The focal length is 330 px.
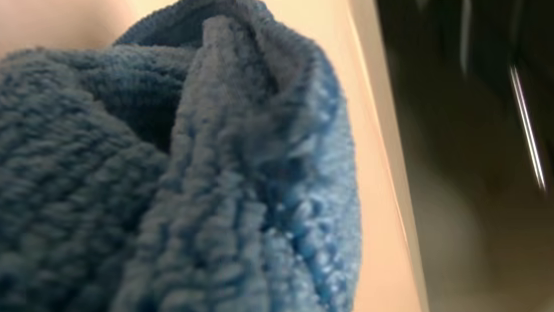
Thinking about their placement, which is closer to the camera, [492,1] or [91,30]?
[91,30]

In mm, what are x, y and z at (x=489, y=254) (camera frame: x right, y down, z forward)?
(1037, 481, 1543)

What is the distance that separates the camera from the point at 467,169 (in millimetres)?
1432

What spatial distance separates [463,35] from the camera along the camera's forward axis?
3.839 feet

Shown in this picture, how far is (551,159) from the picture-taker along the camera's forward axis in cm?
146.8

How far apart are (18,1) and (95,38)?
0.162ft

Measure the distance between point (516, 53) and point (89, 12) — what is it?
4.884 ft

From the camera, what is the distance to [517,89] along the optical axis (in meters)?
1.308

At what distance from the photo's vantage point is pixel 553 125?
55.00 inches

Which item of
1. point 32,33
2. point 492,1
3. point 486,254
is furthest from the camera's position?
point 486,254

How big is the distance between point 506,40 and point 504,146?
0.476 m

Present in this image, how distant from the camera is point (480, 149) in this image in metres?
1.408

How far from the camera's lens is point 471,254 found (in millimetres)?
1539

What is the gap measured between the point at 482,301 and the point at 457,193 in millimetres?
594

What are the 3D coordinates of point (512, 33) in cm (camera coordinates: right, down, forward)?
(88.4, -46.0, 118.7)

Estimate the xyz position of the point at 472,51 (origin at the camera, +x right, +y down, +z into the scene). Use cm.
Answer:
(74.5, -39.8, 121.1)

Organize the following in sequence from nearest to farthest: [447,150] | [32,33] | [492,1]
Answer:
[32,33], [492,1], [447,150]

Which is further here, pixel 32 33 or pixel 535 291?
pixel 535 291

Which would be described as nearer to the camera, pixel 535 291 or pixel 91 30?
pixel 91 30

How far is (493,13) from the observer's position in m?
1.135

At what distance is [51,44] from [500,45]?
1446 millimetres

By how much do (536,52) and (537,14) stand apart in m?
0.151

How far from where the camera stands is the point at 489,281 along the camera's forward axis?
156.7 centimetres
